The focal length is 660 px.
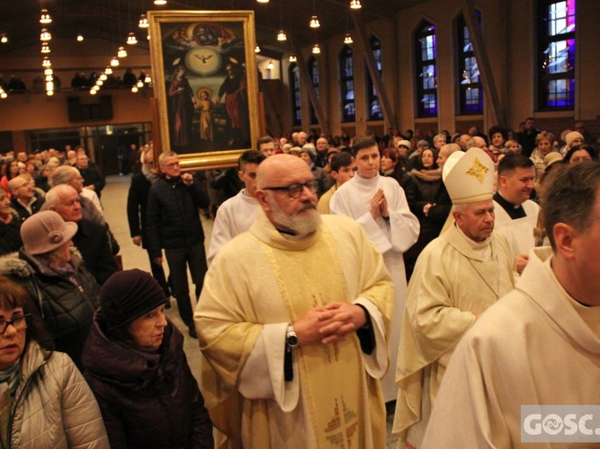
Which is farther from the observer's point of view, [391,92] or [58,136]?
[58,136]

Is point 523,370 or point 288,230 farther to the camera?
point 288,230

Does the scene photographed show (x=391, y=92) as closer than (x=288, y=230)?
No

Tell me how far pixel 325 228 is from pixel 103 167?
113 ft

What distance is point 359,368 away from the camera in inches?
119

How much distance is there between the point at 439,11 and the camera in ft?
64.9

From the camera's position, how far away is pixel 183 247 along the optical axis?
644 centimetres

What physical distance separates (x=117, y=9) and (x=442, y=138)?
58.3 ft

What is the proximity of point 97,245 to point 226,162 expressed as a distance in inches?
90.4

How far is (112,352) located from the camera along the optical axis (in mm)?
2675

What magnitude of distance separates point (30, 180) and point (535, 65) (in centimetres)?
1392

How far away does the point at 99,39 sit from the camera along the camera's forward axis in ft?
109

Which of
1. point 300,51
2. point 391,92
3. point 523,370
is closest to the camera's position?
point 523,370

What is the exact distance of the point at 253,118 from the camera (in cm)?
664

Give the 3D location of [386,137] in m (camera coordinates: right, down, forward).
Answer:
(1.82, -1.83, 13.86)

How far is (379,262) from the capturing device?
321 cm

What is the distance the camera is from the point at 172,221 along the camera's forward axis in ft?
20.9

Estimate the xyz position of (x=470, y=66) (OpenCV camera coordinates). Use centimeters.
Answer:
(506, -470, 1956)

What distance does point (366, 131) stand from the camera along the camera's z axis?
79.3ft

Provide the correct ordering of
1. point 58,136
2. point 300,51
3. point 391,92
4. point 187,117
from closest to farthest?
point 187,117 < point 391,92 < point 300,51 < point 58,136

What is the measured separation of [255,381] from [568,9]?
620 inches

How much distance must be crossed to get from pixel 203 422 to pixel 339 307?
785 millimetres

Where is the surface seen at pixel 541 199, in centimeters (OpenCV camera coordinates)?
(71, -7, 191)
